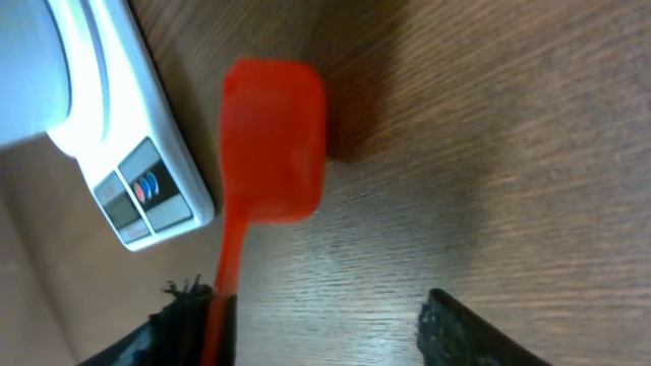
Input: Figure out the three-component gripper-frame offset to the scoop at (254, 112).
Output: left: 0.020 meters, up: 0.050 meters, forward: 0.024 meters
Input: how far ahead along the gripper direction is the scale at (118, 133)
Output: ~0.139 meters
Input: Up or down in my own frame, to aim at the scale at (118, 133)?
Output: up
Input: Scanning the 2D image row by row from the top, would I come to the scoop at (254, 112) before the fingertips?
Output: yes
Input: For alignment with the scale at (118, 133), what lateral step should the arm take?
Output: left: 0.137 meters
